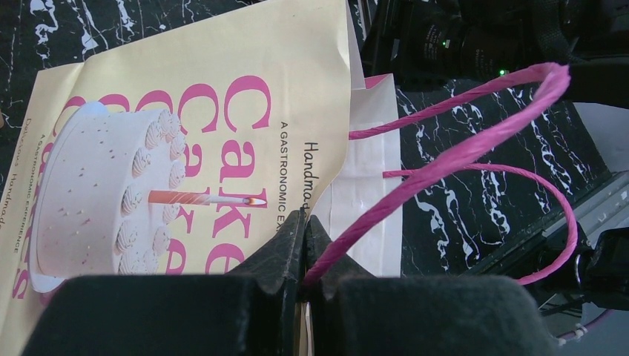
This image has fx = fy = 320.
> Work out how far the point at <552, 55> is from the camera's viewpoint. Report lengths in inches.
8.4
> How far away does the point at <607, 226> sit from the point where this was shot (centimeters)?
53.5
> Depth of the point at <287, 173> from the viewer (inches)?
6.1
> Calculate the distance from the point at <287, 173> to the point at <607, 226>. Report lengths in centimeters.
64.6
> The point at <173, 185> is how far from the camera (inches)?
6.4
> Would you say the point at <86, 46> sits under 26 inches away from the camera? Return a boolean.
true
